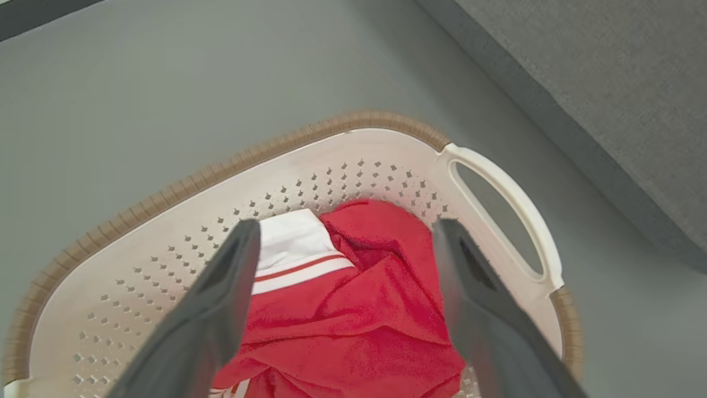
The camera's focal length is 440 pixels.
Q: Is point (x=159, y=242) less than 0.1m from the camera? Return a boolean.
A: False
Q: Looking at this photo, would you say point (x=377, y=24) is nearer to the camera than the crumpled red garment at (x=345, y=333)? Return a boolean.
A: False
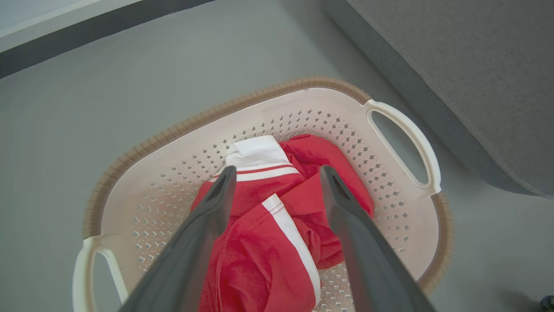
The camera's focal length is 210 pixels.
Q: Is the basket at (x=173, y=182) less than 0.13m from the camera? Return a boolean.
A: False
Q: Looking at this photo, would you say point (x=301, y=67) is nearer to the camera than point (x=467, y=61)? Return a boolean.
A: False
